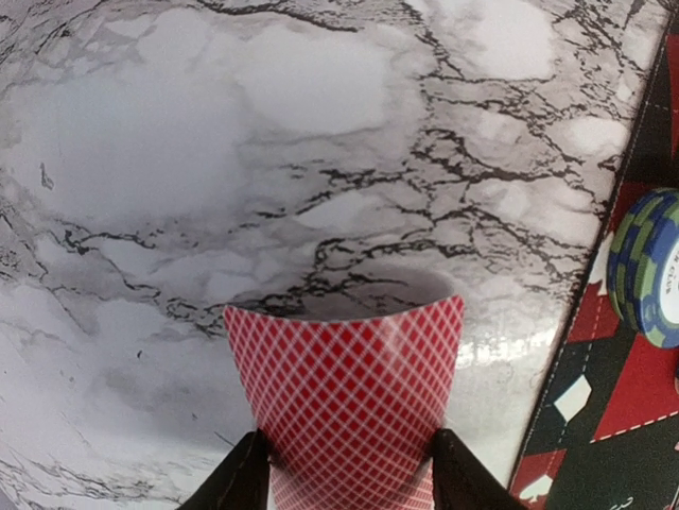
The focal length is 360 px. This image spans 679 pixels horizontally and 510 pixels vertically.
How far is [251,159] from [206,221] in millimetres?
17

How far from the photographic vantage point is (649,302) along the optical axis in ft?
0.205

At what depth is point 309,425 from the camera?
77 mm

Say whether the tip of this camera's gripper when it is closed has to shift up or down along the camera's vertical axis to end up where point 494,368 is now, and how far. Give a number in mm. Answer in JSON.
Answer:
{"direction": "up", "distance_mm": 25}

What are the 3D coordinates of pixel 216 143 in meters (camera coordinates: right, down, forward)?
(-0.028, -0.025, 0.071)

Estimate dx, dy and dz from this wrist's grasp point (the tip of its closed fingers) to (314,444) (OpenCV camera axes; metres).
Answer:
(-0.008, -0.010, -0.015)

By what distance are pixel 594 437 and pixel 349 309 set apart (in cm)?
9.7

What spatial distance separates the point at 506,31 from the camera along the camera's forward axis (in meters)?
0.062

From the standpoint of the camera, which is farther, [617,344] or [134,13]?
[617,344]

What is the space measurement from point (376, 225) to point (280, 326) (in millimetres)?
29

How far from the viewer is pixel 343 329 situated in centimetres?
7.0

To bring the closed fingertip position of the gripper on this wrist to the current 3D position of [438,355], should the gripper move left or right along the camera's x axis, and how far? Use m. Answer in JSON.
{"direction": "right", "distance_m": 0.020}

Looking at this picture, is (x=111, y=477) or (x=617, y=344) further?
(x=111, y=477)

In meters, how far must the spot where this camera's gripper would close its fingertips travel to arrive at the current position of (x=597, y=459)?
0.093

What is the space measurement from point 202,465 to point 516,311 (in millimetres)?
107

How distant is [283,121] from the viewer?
0.228 ft

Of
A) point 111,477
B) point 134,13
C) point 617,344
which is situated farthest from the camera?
point 111,477

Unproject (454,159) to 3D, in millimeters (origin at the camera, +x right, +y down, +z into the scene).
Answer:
(23, -22, 71)

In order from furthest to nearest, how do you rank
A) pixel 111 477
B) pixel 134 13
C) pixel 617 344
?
pixel 111 477 > pixel 617 344 > pixel 134 13

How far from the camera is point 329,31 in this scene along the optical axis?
64mm

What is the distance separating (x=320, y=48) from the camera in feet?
0.213

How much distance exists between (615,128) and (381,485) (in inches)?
4.23

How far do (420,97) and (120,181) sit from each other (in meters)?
0.071

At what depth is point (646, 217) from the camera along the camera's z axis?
64mm

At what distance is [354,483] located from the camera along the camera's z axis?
3.09 inches

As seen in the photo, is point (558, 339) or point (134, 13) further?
point (558, 339)

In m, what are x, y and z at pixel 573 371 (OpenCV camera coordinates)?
(0.063, 0.030, 0.083)
